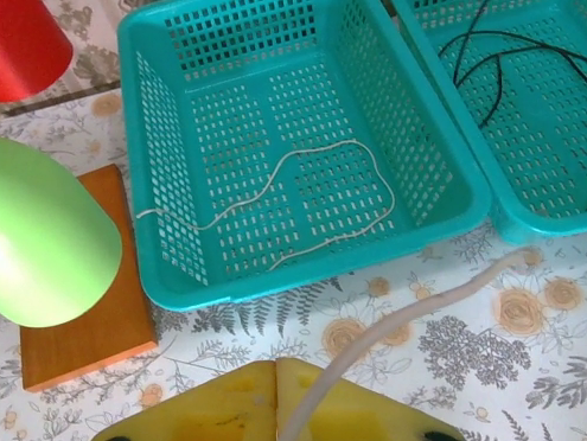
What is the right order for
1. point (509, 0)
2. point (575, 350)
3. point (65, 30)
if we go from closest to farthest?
1. point (575, 350)
2. point (65, 30)
3. point (509, 0)

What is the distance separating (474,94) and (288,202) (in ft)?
0.79

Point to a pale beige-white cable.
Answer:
(383, 326)

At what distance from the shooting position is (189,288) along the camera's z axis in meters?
0.37

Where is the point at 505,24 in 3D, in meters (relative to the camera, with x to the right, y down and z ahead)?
(0.252, -0.234, 0.557)

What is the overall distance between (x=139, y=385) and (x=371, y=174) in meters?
0.30

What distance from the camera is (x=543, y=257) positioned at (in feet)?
1.38

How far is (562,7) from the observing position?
1.816ft

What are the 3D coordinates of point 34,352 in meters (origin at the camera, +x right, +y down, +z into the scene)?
(-0.233, 0.119, 0.403)

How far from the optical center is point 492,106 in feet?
1.64

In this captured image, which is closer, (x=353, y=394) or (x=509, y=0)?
(x=353, y=394)

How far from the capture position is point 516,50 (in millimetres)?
535

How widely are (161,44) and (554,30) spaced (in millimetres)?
454

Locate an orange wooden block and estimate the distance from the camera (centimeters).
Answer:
(101, 338), 40.4 centimeters

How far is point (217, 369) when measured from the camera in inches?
15.75

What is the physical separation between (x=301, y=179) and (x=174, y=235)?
15.2cm

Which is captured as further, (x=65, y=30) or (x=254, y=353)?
(x=65, y=30)

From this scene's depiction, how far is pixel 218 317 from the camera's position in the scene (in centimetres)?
42.2

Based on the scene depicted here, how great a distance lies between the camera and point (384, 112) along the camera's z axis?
45.8 cm

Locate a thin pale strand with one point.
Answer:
(273, 176)
